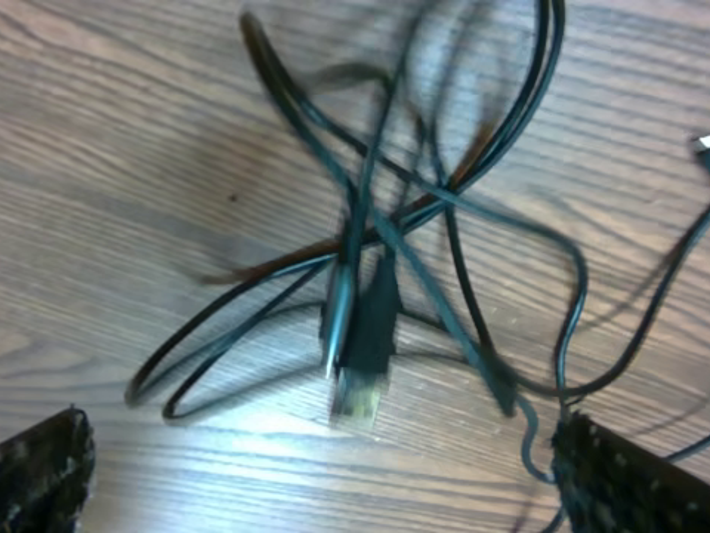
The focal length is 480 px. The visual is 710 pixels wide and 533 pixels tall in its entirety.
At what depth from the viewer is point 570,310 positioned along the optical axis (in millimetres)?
256

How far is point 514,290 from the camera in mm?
251

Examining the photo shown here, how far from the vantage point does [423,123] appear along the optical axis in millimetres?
221

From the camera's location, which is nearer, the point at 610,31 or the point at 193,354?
the point at 610,31

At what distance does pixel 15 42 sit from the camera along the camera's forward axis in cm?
20.1

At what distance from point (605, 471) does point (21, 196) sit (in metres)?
0.257

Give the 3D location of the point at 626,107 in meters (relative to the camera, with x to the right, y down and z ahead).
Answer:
(0.123, -0.072, 0.224)

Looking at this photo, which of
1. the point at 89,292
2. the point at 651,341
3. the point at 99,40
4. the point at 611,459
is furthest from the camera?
the point at 651,341

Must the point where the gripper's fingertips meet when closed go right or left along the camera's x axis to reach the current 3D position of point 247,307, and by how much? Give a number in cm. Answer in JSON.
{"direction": "left", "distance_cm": 5.0}

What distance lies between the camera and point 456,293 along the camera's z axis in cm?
25.0

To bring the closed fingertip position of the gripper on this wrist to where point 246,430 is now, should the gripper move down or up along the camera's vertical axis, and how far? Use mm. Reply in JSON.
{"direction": "down", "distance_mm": 60}

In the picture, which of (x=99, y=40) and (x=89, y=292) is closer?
(x=99, y=40)

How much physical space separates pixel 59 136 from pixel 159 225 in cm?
6.0

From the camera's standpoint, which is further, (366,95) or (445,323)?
(445,323)

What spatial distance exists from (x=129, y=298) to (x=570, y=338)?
0.233 m

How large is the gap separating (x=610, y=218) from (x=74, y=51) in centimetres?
26.1

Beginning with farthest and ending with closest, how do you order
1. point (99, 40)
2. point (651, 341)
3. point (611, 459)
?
point (651, 341) > point (99, 40) > point (611, 459)

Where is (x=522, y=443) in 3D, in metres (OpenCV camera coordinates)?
(0.097, 0.103, 0.284)

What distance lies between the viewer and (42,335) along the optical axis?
0.812 ft

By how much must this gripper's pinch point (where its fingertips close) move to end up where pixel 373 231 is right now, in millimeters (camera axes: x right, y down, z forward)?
(15, -51, 142)

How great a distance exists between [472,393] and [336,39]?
0.638 feet

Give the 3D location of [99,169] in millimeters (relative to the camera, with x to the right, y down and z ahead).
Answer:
(-121, -46, 220)

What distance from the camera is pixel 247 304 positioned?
0.808 feet

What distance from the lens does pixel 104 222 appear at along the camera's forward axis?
0.751 ft

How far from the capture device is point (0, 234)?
8.98 inches

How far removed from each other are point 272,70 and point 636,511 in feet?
0.657

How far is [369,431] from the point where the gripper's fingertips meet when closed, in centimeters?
19.2
